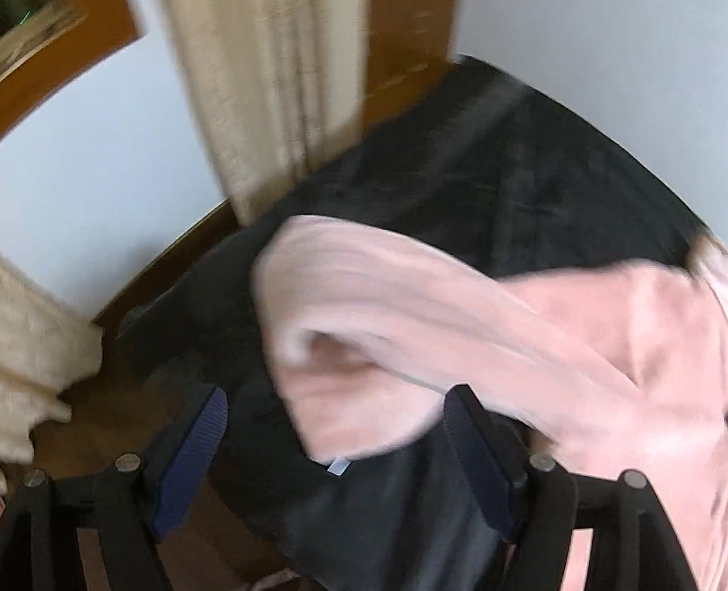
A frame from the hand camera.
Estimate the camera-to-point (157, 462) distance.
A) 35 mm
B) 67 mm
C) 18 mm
B) 67 mm
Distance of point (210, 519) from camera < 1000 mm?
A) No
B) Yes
B) Yes
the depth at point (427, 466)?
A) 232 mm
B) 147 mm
A) 232 mm
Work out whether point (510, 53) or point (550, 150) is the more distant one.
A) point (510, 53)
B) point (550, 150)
A) point (510, 53)
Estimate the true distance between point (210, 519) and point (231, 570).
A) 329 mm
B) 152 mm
B) 152 mm
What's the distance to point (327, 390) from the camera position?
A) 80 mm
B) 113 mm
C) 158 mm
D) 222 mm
D) 222 mm
